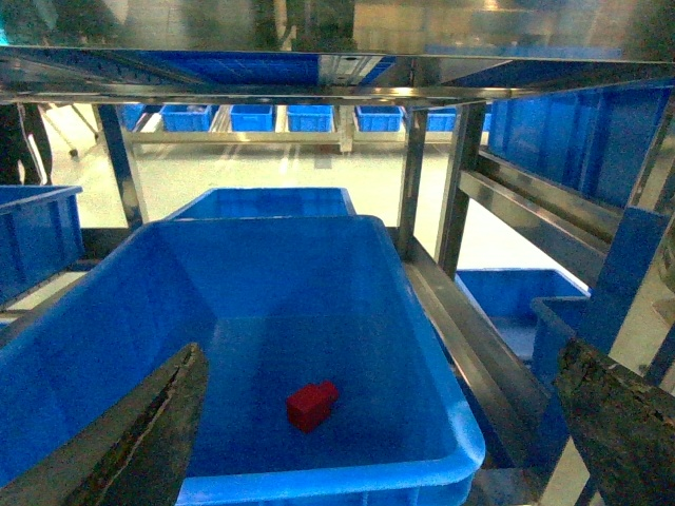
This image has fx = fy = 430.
To grasp the red block, the gripper must open about 2 inches.
The real-world distance between the blue box and the red block is approximately 9 inches.
From the lens, the red block is about 18 inches away.
